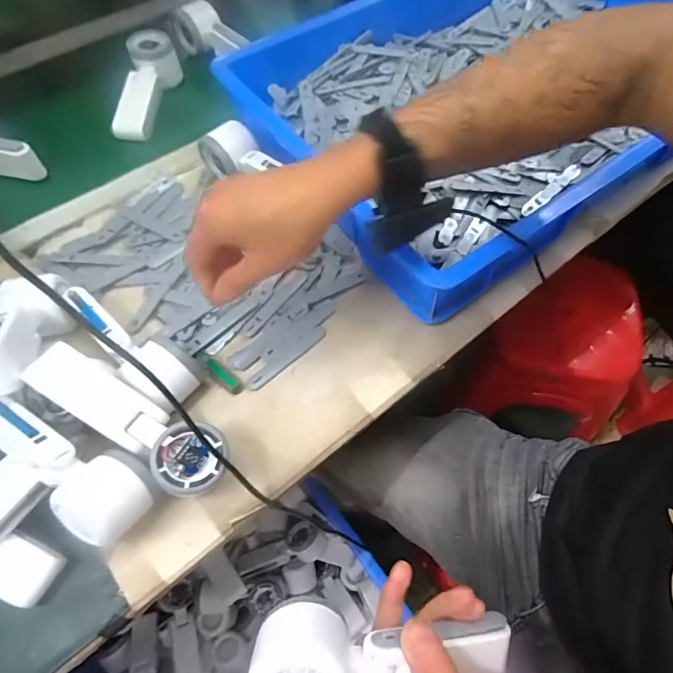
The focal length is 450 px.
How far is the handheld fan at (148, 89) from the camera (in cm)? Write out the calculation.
Edge pixels: (159, 29), (138, 142)
Real span ≈ 15.6 cm
Span in pixels = sqrt((159 - 138)^2 + (142 - 29)^2) = 115 px
Distance = focal length * real span / span in pixels = 450 * 15.6 / 115 = 61.0 cm
